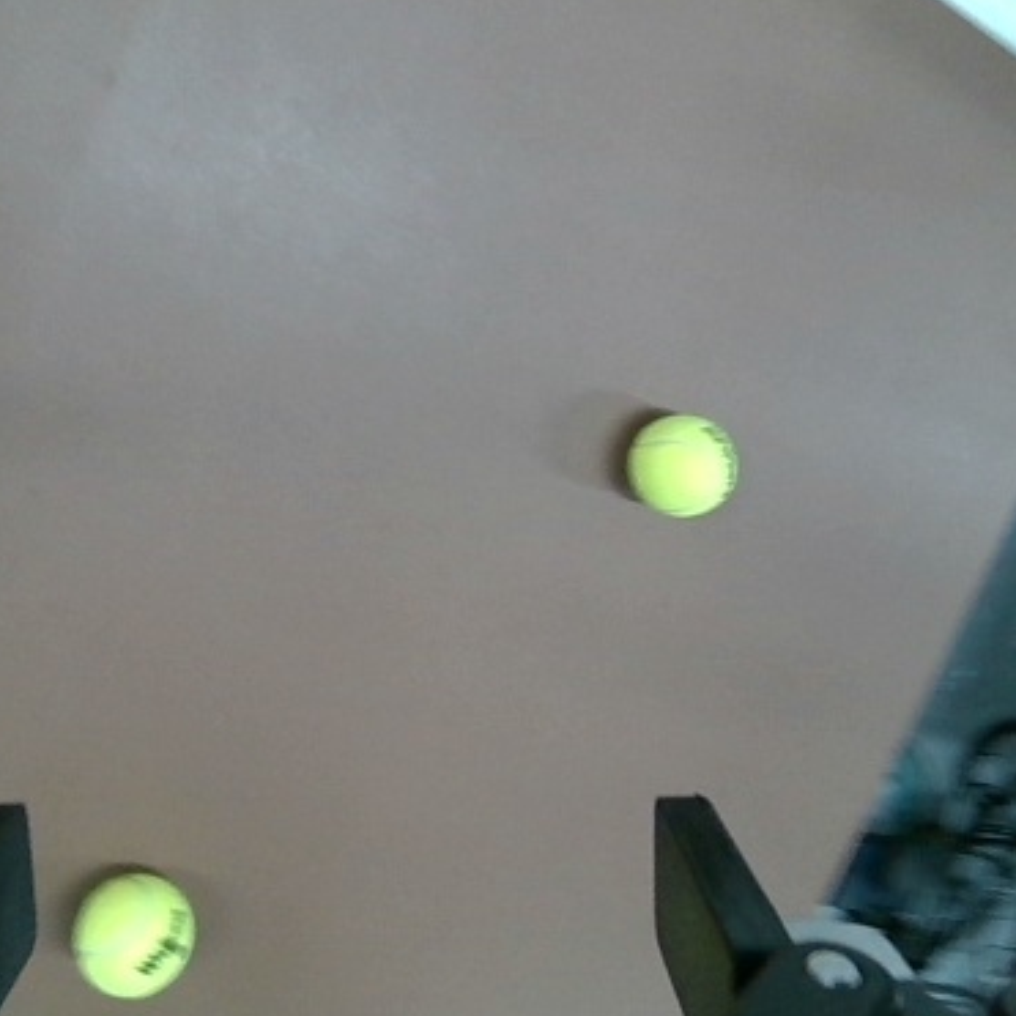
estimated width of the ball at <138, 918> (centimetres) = 7.2
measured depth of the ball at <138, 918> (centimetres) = 63.0
